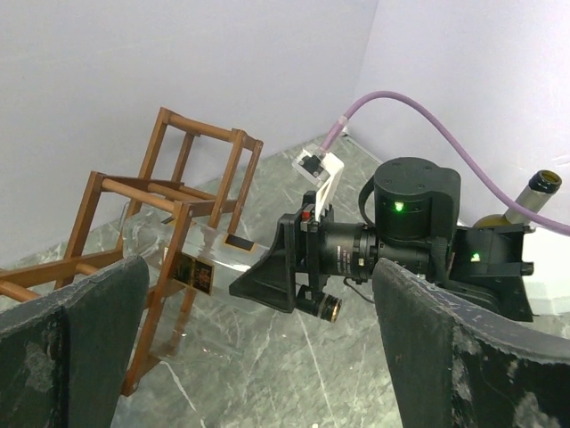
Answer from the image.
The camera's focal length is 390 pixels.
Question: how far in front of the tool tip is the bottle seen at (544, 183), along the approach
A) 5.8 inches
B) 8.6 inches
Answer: B

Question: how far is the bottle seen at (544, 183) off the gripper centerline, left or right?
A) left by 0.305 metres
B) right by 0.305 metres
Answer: B

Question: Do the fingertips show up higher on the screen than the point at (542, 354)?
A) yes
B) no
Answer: A

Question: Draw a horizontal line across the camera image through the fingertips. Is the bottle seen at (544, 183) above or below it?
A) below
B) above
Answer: B

